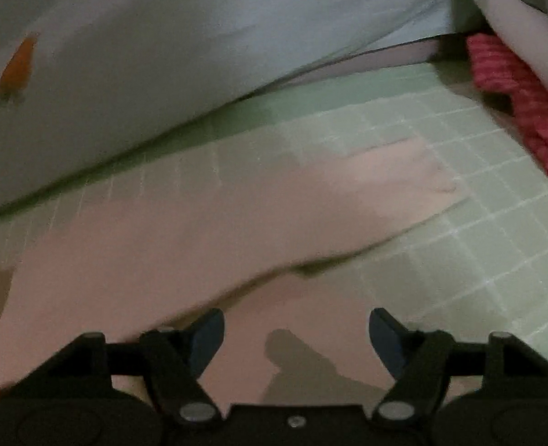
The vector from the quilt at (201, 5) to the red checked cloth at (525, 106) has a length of 32 cm.
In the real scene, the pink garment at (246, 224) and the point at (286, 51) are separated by 18 cm, point to point.
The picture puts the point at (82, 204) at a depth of 33 cm.
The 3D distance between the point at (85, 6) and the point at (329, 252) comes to 27 cm.
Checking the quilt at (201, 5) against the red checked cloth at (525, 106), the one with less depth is the quilt.
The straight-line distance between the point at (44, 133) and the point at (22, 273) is 15 cm.
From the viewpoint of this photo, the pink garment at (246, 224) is 27 cm away.
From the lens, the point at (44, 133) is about 26 cm away.
